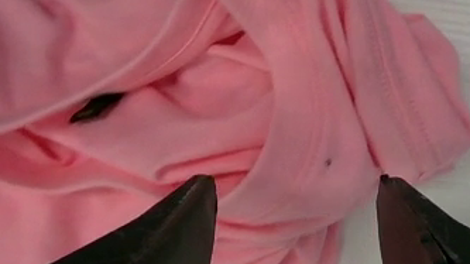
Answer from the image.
- Are my fingertips within 4 centimeters of the t-shirt located at (271, 71)?
- Nope.
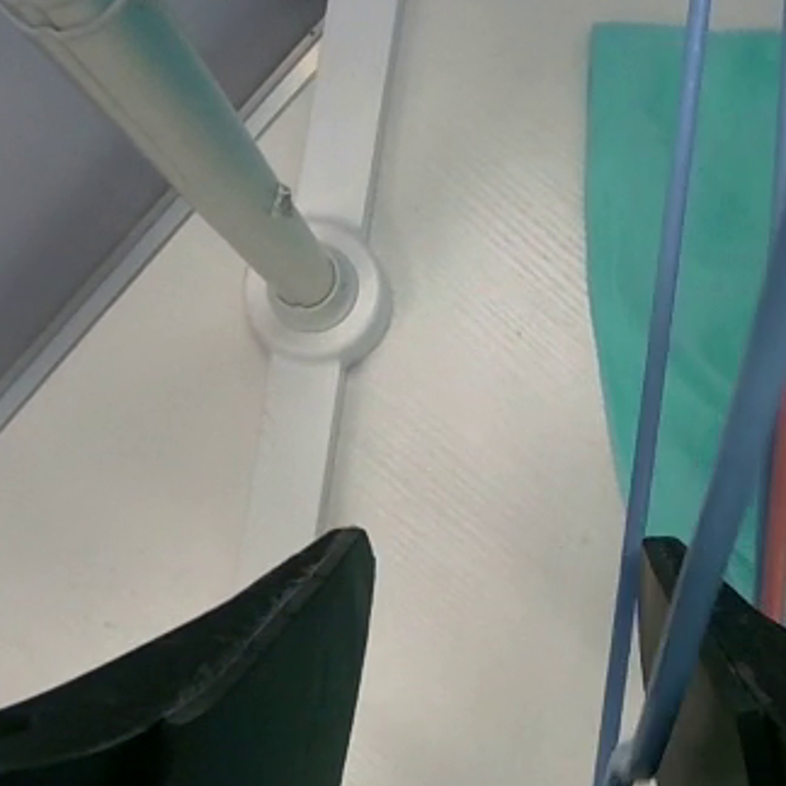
- Are my fingertips within 8 centimeters of the rack pole located at (156, 66)?
- Nope.
